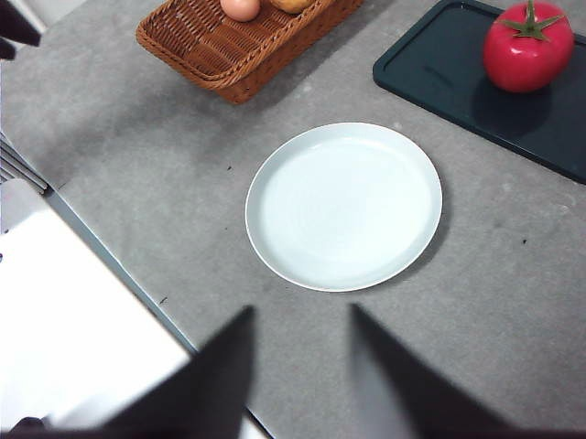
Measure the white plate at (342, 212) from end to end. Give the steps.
Actual size ≈ 18.3 cm
Opposite edges: (245, 207), (440, 207)
Size in pixels = 440 - 245 = 195 px
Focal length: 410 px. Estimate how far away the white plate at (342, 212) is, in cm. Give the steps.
Distance from the camera = focal length · actual size / size in pixels = 410 · 18.3 / 195 = 38.5 cm
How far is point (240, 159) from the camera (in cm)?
46.2
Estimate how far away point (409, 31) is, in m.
0.490
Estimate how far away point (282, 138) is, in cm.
46.3
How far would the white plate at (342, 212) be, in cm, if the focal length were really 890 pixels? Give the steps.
Distance from the camera = focal length · actual size / size in pixels = 890 · 18.3 / 195 = 83.5 cm
